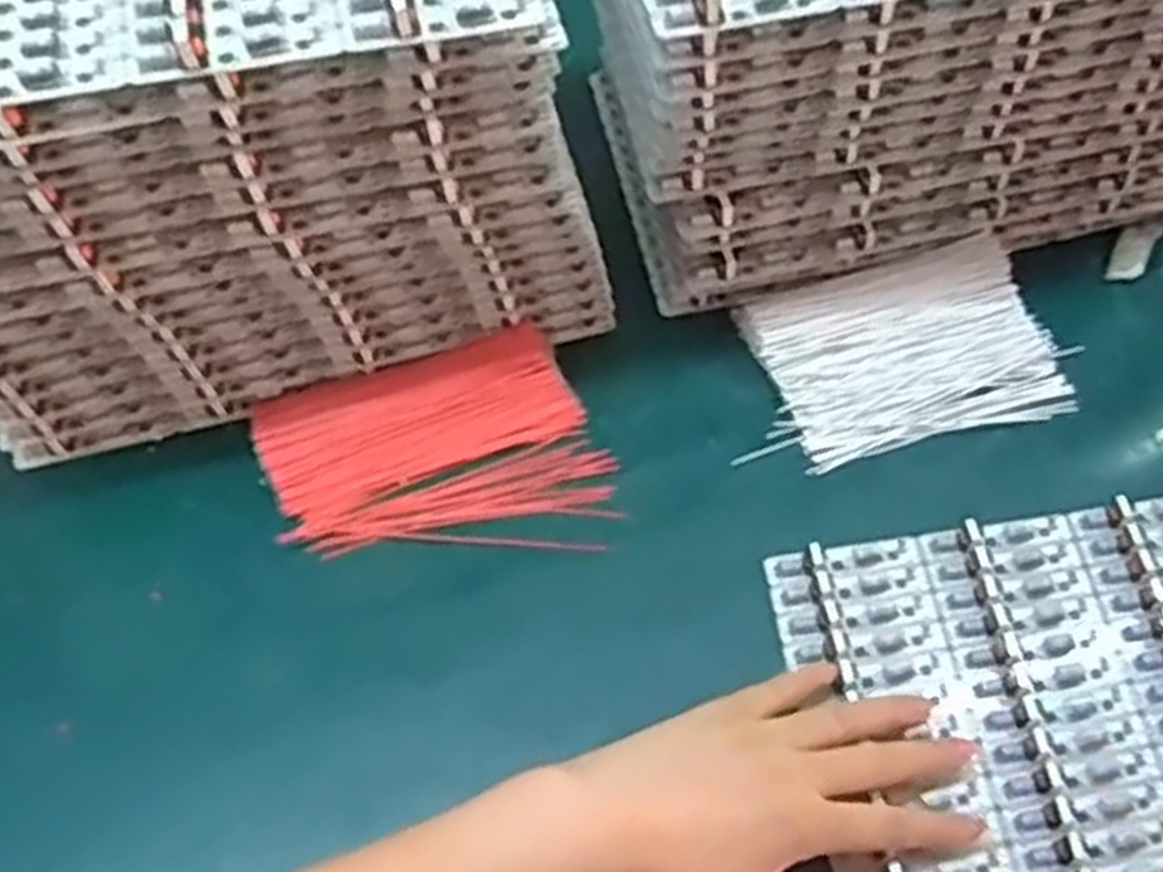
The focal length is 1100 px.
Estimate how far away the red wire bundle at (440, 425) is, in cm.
54.1
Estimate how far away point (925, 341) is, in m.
0.573
